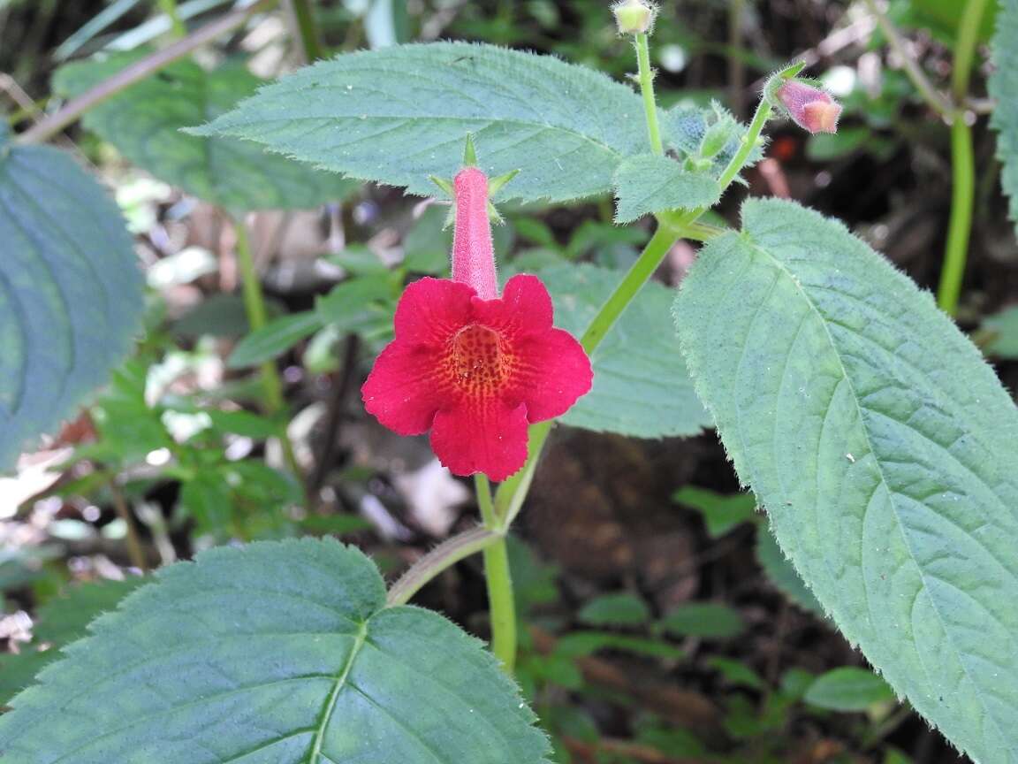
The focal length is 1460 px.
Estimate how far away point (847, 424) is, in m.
0.165
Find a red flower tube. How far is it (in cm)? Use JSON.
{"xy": [474, 354], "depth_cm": 16.8}
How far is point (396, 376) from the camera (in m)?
0.162
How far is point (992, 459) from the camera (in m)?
0.167
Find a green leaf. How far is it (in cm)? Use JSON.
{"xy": [441, 113], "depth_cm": 18.3}
